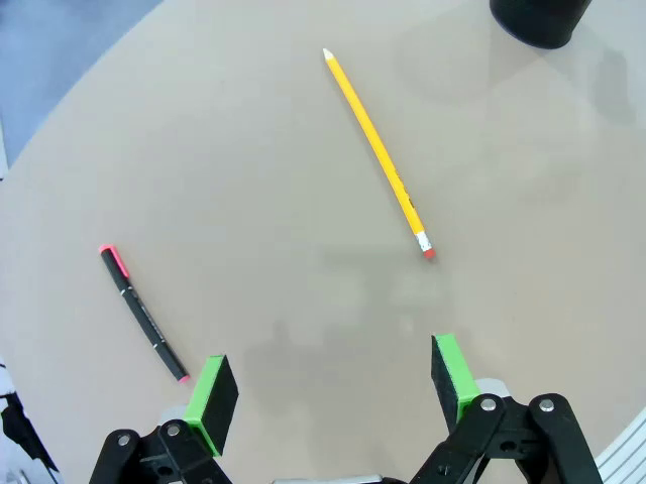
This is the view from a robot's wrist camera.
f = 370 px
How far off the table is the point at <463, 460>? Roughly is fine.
about 17cm
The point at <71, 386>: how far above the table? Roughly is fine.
about 0cm
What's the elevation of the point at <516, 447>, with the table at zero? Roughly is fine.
about 16cm
